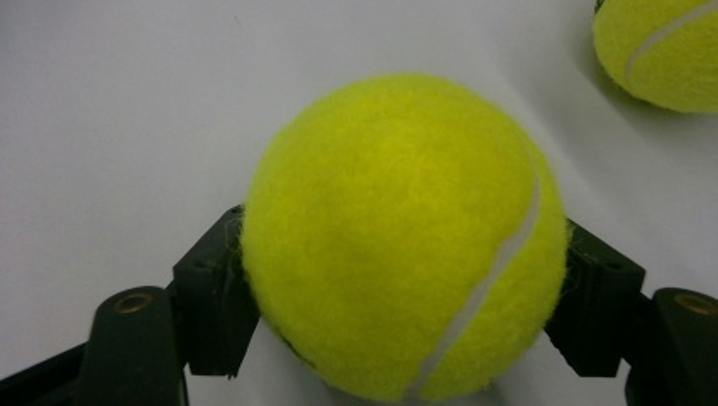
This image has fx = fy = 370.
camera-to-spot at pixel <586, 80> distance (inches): 5.2
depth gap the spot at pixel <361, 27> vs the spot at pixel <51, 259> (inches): 1.0
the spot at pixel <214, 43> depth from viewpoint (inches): 5.6
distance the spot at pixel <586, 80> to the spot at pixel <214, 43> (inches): 5.5
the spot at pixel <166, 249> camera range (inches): 4.7
